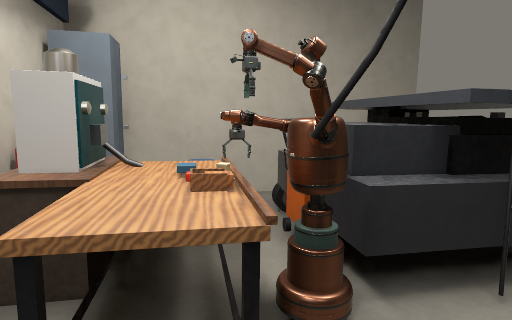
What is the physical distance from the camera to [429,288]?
2503mm

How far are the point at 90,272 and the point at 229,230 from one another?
1577 millimetres

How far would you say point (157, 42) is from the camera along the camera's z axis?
5.04 m

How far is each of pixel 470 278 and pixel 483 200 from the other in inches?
29.59

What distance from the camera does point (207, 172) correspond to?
6.737 feet

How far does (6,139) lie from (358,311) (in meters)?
3.51

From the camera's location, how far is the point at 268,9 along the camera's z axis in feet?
17.40

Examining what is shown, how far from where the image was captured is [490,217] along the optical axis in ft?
7.89

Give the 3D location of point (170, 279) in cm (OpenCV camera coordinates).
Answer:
(-68.4, 95.7, 258.7)

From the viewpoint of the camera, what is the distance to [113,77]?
13.712ft

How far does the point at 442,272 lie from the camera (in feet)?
9.08

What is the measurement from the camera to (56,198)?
2173 mm

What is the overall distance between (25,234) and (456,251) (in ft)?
11.63

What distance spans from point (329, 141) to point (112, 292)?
190.9 cm

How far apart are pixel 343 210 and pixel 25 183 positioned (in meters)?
2.25

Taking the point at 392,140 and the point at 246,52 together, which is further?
the point at 392,140

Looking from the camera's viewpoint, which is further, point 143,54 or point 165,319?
point 143,54

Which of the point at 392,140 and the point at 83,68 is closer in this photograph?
the point at 392,140

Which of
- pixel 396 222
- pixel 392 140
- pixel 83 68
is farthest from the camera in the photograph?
pixel 83 68

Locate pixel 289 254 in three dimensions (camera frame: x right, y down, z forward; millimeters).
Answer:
(224, 632, 2161)

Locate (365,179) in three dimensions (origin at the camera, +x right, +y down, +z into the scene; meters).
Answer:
(0.812, 0.145, 2.398)

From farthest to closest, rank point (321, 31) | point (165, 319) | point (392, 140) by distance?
point (321, 31), point (392, 140), point (165, 319)

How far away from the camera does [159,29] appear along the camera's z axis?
5.02 meters
